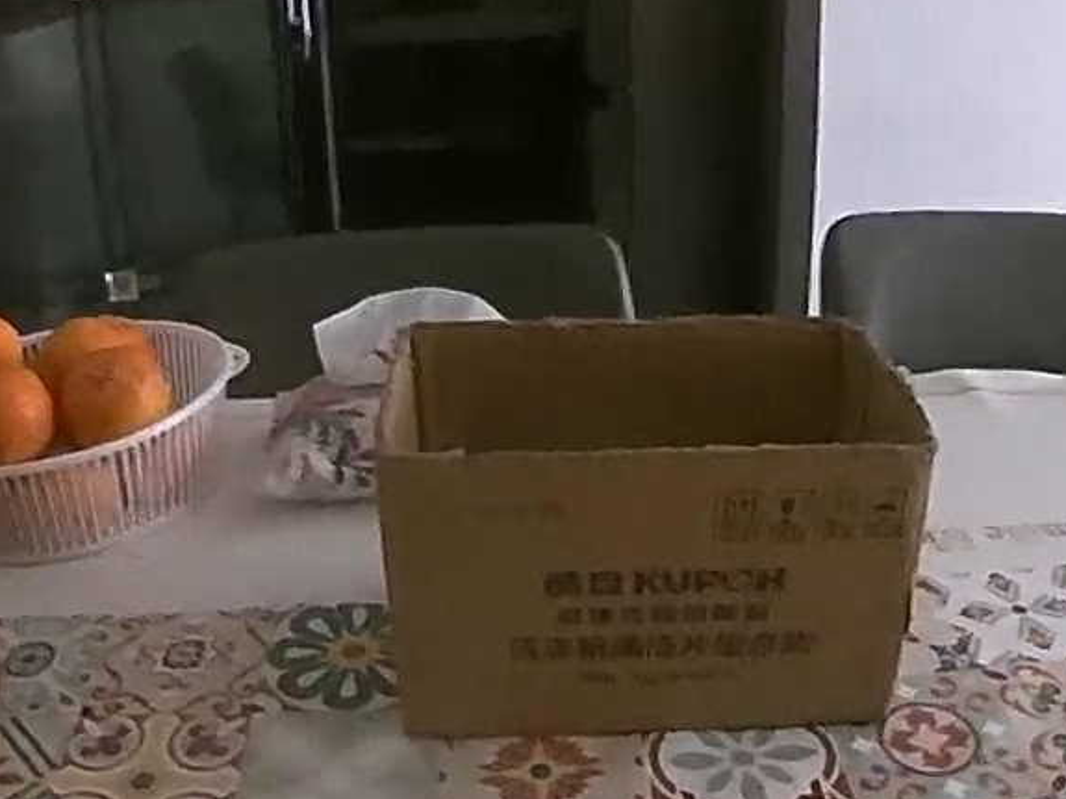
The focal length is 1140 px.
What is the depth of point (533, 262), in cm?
89.0
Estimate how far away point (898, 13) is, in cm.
152.8
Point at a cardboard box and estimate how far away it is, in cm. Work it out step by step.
Position in the image: (634, 527)
Edge pixels: (383, 530), (924, 521)
Size in the image = √((924 − 383)² + (530 − 521)²) = 541 px
Real size ≈ 22.9 cm
Distance from the camera = focal length × real size ÷ size in the image = 1140 × 22.9 ÷ 541 = 48.3 cm
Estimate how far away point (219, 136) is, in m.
1.674
